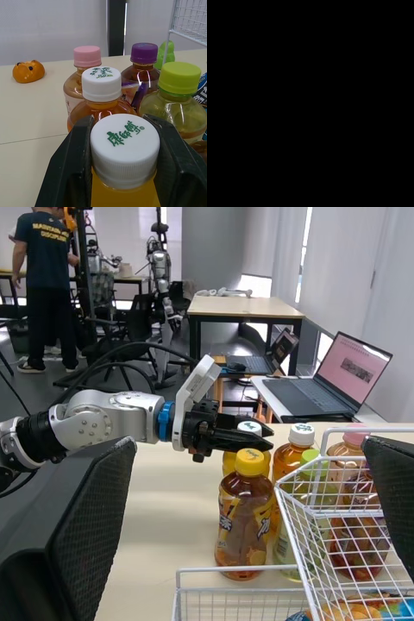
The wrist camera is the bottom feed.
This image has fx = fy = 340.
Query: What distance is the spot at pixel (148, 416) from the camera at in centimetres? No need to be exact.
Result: 39 cm.
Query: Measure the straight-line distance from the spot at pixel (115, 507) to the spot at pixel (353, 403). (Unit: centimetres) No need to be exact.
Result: 114 cm.
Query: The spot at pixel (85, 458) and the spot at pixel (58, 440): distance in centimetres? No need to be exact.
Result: 33 cm.
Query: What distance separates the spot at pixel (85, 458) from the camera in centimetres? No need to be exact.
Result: 8 cm.
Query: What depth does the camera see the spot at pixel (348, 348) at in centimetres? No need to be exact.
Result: 118 cm.
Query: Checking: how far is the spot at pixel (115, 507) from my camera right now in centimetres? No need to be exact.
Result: 9 cm.
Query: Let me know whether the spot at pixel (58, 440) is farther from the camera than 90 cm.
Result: No.
